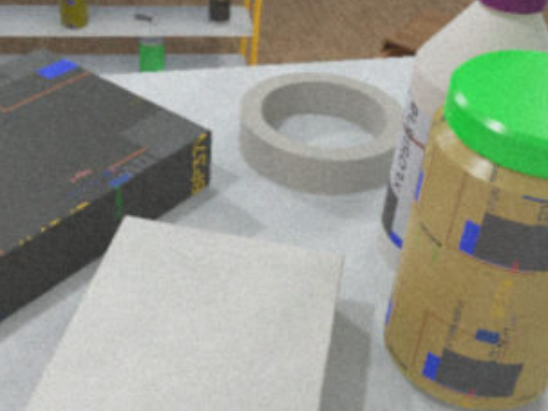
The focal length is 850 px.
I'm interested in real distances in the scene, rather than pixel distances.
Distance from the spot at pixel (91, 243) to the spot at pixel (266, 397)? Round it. approx. 14 cm
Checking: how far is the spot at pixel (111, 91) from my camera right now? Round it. approx. 48 cm
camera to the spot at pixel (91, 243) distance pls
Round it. approx. 41 cm
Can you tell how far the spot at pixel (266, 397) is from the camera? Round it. approx. 32 cm
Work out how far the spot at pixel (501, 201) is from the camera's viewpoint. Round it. approx. 30 cm
